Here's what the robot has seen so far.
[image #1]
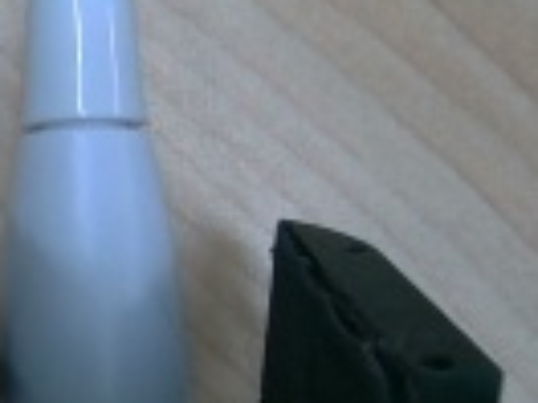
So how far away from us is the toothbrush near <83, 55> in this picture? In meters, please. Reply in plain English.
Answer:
The toothbrush near <83, 55> sits 0.090 metres from the camera.
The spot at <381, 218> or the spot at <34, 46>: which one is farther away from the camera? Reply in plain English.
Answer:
Depth comparison of the spot at <381, 218> and the spot at <34, 46>: the farther is the spot at <381, 218>.
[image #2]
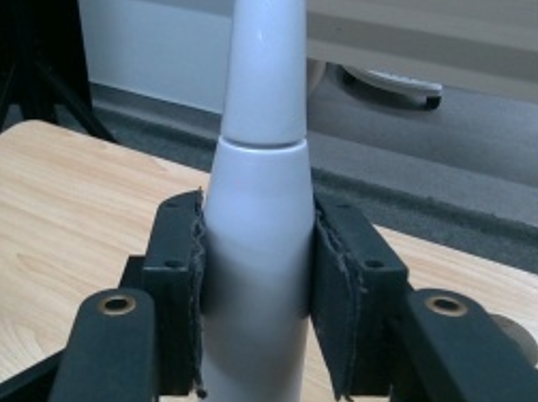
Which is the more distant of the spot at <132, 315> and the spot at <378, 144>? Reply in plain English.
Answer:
Depth comparison of the spot at <132, 315> and the spot at <378, 144>: the farther is the spot at <378, 144>.
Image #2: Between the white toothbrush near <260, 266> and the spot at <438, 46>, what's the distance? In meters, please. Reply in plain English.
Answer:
The vector from the white toothbrush near <260, 266> to the spot at <438, 46> has a length of 1.252 metres.
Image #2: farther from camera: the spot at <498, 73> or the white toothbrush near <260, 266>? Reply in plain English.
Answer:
For the spot at <498, 73> versus the white toothbrush near <260, 266>, the deeper object is the spot at <498, 73>.
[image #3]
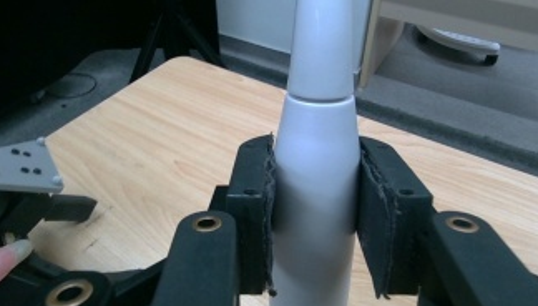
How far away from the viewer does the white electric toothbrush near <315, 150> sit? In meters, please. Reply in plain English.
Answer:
The camera sees the white electric toothbrush near <315, 150> at a depth of 0.085 metres.
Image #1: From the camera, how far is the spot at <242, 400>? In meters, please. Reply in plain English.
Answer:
From where the picture was taken, the spot at <242, 400> is about 0.124 metres away.
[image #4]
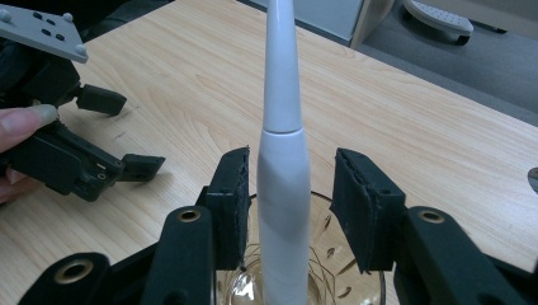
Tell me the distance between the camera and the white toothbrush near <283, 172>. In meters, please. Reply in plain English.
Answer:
The distance from the camera to the white toothbrush near <283, 172> is 0.088 metres.
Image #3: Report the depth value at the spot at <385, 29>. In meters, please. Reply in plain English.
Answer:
The distance between the lens and the spot at <385, 29> is 1.446 metres.
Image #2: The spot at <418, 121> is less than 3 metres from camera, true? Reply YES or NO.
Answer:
YES.
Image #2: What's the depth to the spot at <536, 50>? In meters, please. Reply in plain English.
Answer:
Measured from the camera, the spot at <536, 50> is 1.141 metres away.
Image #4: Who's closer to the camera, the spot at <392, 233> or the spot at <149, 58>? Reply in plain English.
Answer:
Of the spot at <392, 233> and the spot at <149, 58>, the one in front from the camera's view is the spot at <392, 233>.
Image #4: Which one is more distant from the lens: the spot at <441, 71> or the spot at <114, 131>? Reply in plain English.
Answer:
Between the spot at <114, 131> and the spot at <441, 71>, the one that lies farther from the camera is the spot at <441, 71>.
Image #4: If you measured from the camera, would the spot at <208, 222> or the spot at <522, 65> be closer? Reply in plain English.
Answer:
The spot at <208, 222> and the spot at <522, 65> differ in depth, and the closer of them is the spot at <208, 222>.
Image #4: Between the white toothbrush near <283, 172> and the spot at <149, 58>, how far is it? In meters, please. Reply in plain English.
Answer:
The Euclidean distance from the spot at <149, 58> to the white toothbrush near <283, 172> measures 0.333 metres.
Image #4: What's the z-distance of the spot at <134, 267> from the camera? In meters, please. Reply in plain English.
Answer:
From the lens, the spot at <134, 267> is about 0.061 metres away.
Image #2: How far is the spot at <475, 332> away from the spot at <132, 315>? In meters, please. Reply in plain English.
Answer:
A straight line from the spot at <475, 332> to the spot at <132, 315> would be 0.047 metres long.
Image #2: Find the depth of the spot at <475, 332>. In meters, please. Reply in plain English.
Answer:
From where the picture was taken, the spot at <475, 332> is about 0.066 metres away.
